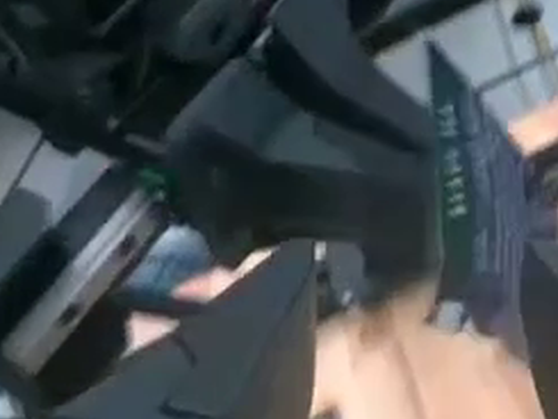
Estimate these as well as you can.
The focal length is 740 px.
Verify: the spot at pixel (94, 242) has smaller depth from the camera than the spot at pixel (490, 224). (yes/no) no
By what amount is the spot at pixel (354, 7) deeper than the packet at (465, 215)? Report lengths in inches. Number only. 4.4
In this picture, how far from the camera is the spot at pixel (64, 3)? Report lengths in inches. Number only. 7.0
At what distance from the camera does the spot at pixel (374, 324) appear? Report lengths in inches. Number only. 26.2
